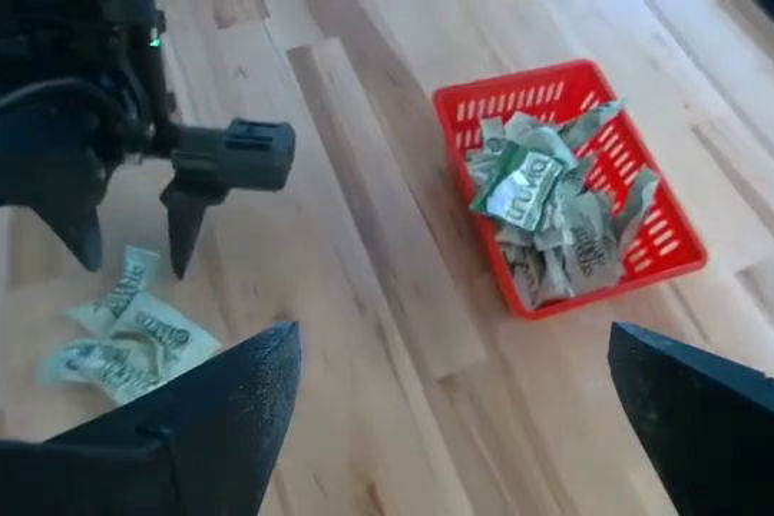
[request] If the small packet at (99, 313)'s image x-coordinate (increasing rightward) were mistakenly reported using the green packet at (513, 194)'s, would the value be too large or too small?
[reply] too large
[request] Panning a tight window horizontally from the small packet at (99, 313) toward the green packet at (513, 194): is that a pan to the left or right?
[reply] right
